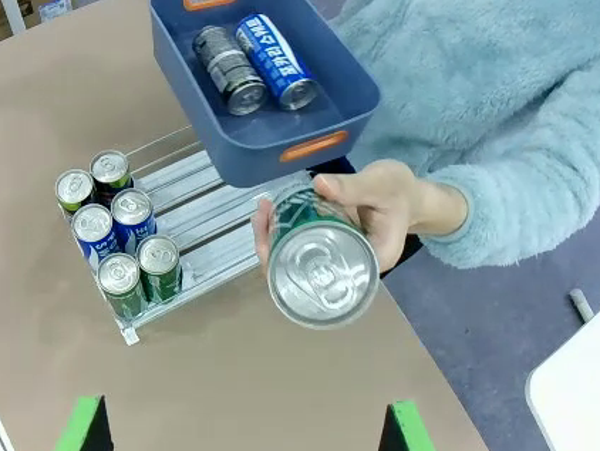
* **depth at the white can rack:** 0.779 m
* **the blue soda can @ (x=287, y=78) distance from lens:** 0.569 m
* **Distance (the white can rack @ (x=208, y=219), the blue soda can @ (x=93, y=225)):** 0.215 m
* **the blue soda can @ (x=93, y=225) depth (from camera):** 0.613 m
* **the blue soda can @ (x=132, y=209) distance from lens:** 0.625 m
